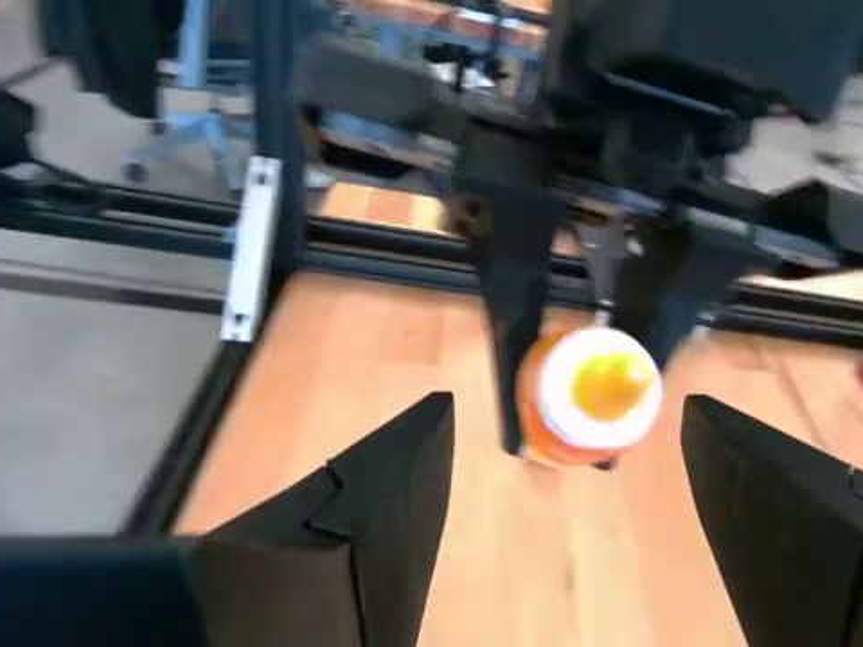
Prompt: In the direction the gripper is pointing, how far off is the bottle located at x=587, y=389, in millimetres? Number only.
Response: 21

